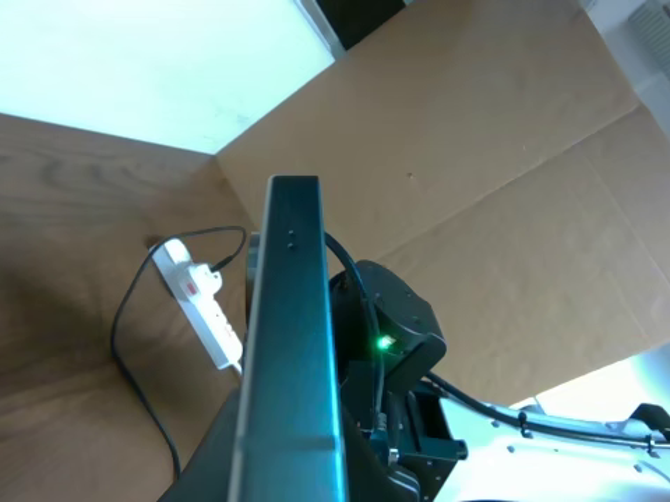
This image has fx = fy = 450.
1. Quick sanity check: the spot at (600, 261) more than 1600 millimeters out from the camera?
No
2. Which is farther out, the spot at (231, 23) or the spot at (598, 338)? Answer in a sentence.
Out of the spot at (231, 23) and the spot at (598, 338), the one further from the camera is the spot at (598, 338).
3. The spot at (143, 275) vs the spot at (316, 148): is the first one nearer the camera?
Yes
